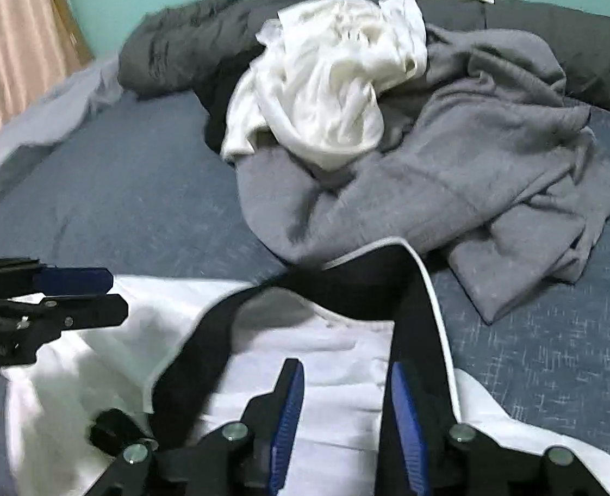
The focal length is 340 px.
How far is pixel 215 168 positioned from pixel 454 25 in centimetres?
45.2

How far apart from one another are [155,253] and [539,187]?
1.176 ft

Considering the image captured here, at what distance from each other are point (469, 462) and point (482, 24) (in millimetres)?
612

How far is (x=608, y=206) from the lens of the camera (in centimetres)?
22.5

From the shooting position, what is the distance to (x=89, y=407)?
0.213m

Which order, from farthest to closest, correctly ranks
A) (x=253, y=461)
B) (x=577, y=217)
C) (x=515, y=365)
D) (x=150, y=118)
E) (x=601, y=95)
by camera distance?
1. (x=150, y=118)
2. (x=601, y=95)
3. (x=577, y=217)
4. (x=515, y=365)
5. (x=253, y=461)

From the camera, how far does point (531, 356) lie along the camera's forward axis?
0.549 feet

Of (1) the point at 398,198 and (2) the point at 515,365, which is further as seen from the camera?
(1) the point at 398,198

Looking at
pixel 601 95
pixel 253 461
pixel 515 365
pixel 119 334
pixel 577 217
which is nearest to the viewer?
pixel 253 461

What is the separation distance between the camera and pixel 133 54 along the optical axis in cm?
73.1

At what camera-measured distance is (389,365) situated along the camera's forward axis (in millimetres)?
178

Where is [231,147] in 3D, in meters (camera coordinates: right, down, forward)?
(-0.081, -0.110, 0.349)

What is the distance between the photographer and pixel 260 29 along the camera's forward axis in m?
0.582

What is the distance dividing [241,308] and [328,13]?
48.7 cm

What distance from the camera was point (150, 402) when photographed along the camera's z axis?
18.5 cm

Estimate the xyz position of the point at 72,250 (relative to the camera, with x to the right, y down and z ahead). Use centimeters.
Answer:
(-32.3, -0.7, 38.0)

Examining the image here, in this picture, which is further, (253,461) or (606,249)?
(606,249)

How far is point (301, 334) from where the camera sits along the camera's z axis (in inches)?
8.34

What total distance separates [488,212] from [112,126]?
0.921m

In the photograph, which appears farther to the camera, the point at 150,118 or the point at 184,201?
the point at 150,118

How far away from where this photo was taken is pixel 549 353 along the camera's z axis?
0.165 metres

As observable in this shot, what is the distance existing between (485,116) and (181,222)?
32.2cm

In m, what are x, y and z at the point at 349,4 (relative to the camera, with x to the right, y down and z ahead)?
(0.055, -0.401, 0.438)
